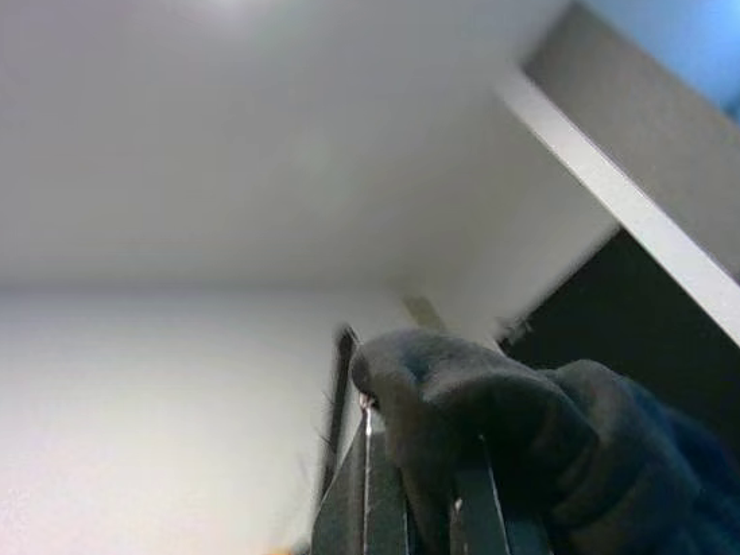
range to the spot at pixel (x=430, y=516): 70 mm.
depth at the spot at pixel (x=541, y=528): 68 mm.
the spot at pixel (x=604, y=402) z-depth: 84 mm.
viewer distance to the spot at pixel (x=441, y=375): 81 mm.
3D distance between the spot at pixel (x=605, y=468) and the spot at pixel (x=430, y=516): 26 mm.
